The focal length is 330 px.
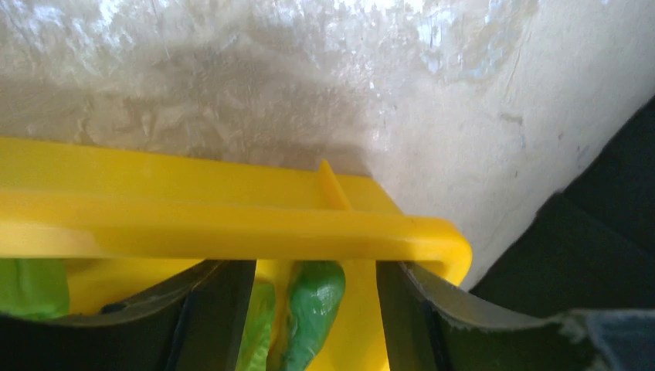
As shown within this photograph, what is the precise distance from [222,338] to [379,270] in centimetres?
6.0

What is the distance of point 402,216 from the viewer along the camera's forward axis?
113 mm

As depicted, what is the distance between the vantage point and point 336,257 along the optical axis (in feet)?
0.335

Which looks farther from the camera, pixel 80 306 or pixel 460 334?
pixel 80 306

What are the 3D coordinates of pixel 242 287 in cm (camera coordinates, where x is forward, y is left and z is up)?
(12.1, 3.3, -3.6)

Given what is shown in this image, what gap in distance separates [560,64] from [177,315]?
190 mm

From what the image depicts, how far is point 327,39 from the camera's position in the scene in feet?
0.411

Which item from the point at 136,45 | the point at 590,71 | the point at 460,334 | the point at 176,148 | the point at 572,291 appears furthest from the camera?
the point at 572,291

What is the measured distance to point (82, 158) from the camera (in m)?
0.115

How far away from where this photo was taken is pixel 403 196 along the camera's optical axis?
0.183m

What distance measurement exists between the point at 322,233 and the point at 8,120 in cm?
11.4

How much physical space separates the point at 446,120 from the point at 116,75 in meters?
0.138

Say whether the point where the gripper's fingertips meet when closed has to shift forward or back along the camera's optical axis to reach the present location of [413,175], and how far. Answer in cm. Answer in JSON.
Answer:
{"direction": "forward", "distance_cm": 2.8}

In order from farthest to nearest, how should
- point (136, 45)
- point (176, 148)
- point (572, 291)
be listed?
point (572, 291) → point (176, 148) → point (136, 45)

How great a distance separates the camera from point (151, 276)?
153 millimetres

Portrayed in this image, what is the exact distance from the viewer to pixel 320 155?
0.154 metres

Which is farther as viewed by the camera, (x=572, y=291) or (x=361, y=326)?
(x=572, y=291)

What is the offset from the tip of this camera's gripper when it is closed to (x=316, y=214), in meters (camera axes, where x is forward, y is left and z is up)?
(-0.048, -0.003, 0.016)

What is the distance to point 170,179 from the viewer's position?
0.118 metres

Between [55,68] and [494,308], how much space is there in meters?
0.146

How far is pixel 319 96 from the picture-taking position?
13.8 centimetres

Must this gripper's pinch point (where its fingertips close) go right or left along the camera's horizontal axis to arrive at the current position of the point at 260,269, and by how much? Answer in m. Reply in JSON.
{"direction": "left", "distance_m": 0.028}

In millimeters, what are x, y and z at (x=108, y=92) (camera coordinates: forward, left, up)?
(116, 79, 33)

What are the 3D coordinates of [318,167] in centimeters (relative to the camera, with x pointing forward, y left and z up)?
(15.7, 0.6, 0.9)

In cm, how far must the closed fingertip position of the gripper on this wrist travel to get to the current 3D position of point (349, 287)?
2.8

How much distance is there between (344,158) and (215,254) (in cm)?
8.5

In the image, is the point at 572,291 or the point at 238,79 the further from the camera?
the point at 572,291
